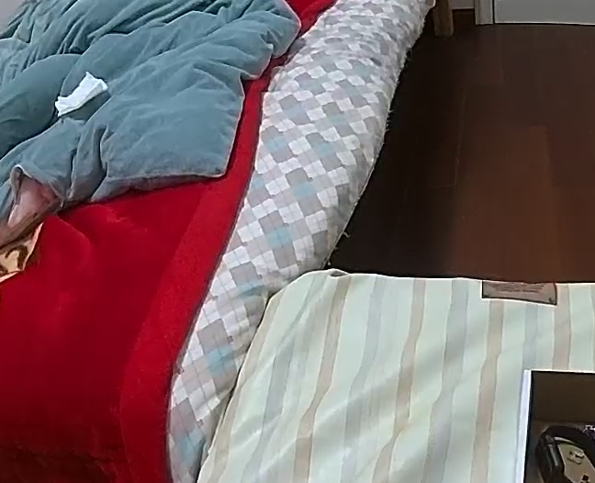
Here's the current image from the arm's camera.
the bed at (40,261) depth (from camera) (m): 0.73
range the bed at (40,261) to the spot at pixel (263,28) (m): 0.53
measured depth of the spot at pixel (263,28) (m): 0.96
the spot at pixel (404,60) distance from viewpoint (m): 1.18
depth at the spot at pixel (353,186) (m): 0.78
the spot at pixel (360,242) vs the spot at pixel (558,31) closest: spot at pixel (360,242)
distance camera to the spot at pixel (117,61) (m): 0.99
